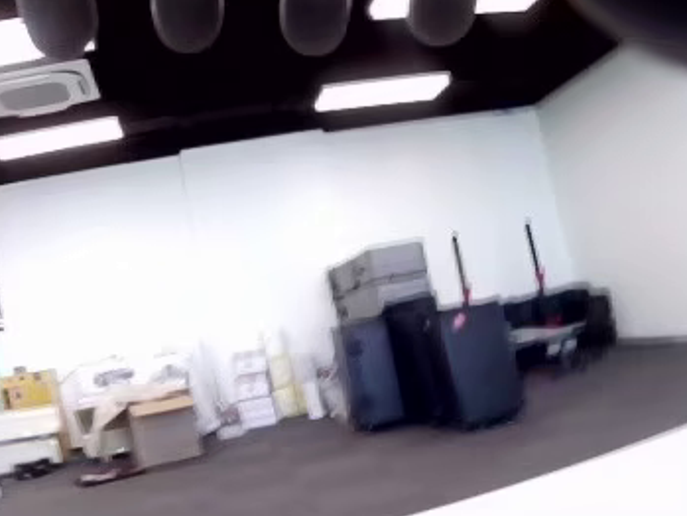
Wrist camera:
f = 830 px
Q1. I'd like the distance from the camera to the point at (459, 357).
(1) 685 cm
(2) 398 cm
A1. 2

Q2. I need the actual distance from the point at (382, 400) to the point at (445, 385), not the on-screen one.
(1) 105 cm
(2) 360 cm
(3) 57 cm
(4) 194 cm
A2. 3

Q3. Distance of the point at (451, 385) from the lens?
(1) 213 cm
(2) 748 cm
(3) 399 cm
(4) 114 cm
A3. 3

Q4. Depth check: which is nearer the camera, the point at (445, 385) or the point at (95, 440)?
(1) the point at (95, 440)
(2) the point at (445, 385)
A4. 2

Q5. I need to know if the point at (258, 392) is closer than 290 cm to the camera.
(1) No
(2) Yes
A5. 1

Q6. Guess how far the point at (382, 400) is from the lens.
(1) 261 cm
(2) 451 cm
A6. 2

Q7. I'd like the distance from the camera to the point at (357, 355).
(1) 452 cm
(2) 941 cm
(3) 217 cm
(4) 1962 cm
A7. 1

